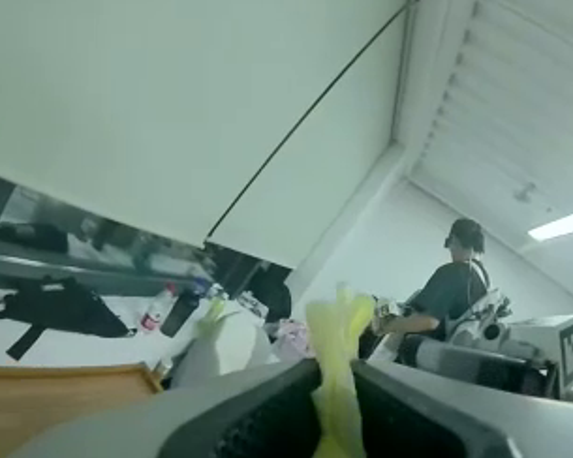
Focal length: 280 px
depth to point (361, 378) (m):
0.1
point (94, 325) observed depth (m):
0.8
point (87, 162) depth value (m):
0.6
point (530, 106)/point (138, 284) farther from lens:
point (530, 106)
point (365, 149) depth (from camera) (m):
2.4
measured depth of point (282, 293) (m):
2.4
